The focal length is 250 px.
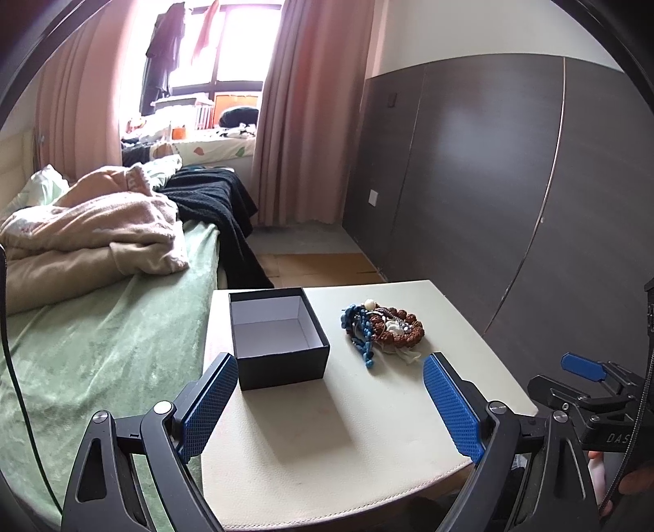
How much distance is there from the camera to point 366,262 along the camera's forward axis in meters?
1.484

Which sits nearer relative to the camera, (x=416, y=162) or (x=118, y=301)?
(x=118, y=301)

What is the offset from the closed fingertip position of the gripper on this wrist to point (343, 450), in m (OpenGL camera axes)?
(0.015, -0.132, -0.084)

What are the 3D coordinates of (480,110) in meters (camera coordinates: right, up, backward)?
(0.531, 0.610, -0.603)

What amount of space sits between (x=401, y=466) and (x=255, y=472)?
0.144 meters

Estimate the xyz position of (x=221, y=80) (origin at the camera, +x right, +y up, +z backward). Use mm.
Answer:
(-1046, 1991, -1682)

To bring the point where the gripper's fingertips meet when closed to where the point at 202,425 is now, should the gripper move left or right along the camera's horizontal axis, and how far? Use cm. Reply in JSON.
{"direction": "left", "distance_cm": 4.2}

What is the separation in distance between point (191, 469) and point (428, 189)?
3.691 feet

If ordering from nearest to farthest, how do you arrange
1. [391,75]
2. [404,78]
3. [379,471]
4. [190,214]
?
[379,471], [190,214], [404,78], [391,75]

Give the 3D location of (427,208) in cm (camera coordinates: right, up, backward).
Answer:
(41.8, 32.0, -97.6)

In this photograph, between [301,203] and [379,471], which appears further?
[301,203]

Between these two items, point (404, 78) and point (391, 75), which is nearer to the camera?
point (404, 78)

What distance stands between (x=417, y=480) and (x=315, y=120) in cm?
170.2

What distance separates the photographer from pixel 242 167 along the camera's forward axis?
1.456 m

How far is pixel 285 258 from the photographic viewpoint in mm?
1407

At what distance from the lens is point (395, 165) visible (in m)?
1.169

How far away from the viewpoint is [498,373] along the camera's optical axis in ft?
1.015

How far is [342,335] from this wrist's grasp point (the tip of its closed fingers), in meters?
0.234

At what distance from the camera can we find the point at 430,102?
0.830 meters

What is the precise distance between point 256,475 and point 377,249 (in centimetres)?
133.4

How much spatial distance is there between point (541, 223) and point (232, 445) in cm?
80.7

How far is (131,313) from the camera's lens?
0.315 meters

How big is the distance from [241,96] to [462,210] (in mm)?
2181

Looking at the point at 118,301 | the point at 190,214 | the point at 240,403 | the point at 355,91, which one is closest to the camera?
the point at 240,403

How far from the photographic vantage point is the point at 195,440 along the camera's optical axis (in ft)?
0.200

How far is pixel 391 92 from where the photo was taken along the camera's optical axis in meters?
1.078

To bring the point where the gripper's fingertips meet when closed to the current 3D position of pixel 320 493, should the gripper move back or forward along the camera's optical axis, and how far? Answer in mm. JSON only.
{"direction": "forward", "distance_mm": 40}
